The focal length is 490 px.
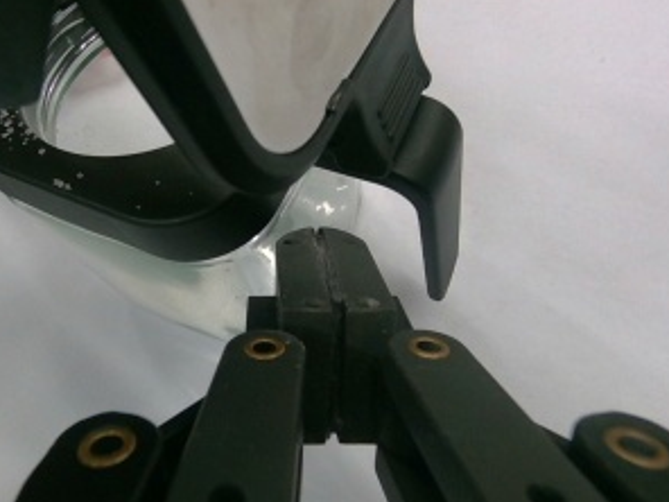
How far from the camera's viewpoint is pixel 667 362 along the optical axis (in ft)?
0.44

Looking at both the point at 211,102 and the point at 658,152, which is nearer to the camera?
the point at 211,102

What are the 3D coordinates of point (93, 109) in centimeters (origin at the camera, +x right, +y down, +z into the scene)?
(-10.5, -6.2, 20.2)

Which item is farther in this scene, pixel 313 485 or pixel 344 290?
pixel 313 485

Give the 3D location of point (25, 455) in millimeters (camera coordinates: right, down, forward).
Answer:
(-94, 63, 140)

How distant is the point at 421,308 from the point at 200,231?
8.6cm

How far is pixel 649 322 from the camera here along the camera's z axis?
5.43 inches

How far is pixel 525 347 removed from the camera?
0.14m

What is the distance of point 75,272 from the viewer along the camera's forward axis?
0.545 feet

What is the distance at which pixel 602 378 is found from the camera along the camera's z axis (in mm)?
133

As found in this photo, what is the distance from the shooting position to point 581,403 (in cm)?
13.1

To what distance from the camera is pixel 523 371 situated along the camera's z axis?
0.448ft

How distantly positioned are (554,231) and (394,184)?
82 millimetres

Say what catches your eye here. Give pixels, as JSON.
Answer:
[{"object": "clear container", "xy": [252, 283]}]

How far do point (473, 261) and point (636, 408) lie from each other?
53 mm

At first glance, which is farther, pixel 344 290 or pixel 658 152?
pixel 658 152

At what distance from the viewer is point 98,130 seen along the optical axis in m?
0.20

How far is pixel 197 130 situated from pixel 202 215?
0.03 metres
